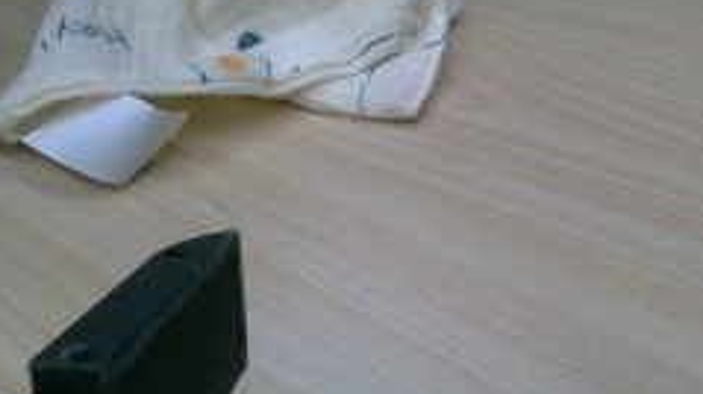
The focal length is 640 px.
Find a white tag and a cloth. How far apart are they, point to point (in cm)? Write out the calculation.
White tag: pixel (101, 136), depth ~ 20.7 cm
Cloth: pixel (292, 4), depth ~ 25.5 cm
Difference across the image ~ 7.9 cm
Depth difference = 25.5 - 20.7 = 4.8 cm
Distance = sqrt(difference across the image**2 + depth difference**2) = sqrt(7.9**2 + 4.8**2) = 9.2 cm
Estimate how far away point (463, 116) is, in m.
0.236
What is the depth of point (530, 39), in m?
0.279
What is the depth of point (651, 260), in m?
0.186
